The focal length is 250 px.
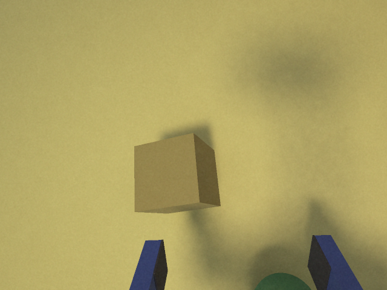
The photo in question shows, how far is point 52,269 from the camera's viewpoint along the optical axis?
0.797 ft

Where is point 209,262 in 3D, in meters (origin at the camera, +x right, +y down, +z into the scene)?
(0.013, 0.089, 0.190)

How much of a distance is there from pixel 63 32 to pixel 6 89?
0.105 meters

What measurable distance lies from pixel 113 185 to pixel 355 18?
25.8 centimetres

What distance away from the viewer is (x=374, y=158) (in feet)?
0.543

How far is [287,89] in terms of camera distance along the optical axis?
20.3cm

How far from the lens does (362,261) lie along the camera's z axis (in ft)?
0.502

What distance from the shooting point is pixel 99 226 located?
0.236 m

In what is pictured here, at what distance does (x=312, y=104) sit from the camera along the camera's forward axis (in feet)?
0.630

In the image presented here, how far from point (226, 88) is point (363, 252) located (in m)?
0.162

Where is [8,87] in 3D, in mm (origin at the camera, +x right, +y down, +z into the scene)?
(-239, -75, 349)

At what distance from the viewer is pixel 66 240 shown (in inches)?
9.68

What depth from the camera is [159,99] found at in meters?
0.251

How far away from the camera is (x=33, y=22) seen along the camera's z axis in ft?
1.221

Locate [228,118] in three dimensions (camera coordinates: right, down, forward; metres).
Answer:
(0.031, -0.024, 0.217)

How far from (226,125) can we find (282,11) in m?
0.119

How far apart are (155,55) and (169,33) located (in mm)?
28
